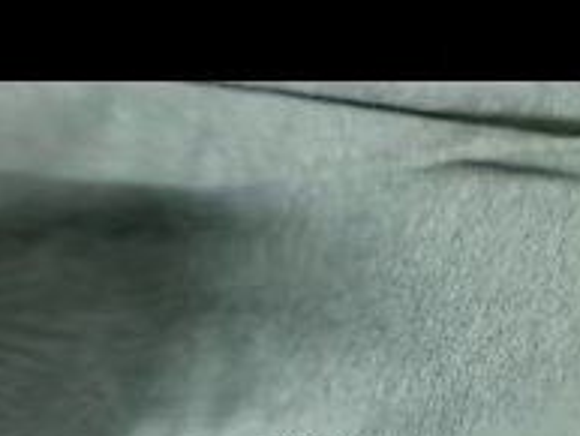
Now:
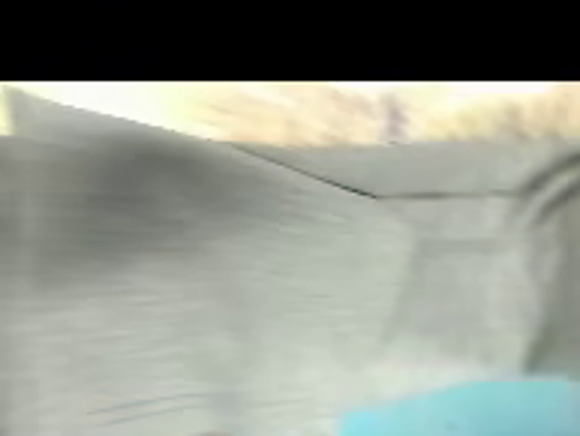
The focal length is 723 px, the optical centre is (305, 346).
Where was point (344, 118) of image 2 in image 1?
out of view
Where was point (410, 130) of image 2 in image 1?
out of view
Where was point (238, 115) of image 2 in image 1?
out of view
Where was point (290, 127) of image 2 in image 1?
out of view
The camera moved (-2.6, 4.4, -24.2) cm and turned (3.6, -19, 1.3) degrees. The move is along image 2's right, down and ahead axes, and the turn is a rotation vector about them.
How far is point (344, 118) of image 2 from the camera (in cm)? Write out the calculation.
In image 1: out of view, so can't triangulate
Depth by eye ≈ 43.7 cm
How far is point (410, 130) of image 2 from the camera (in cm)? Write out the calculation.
In image 1: out of view, so can't triangulate
Depth by eye ≈ 47.3 cm
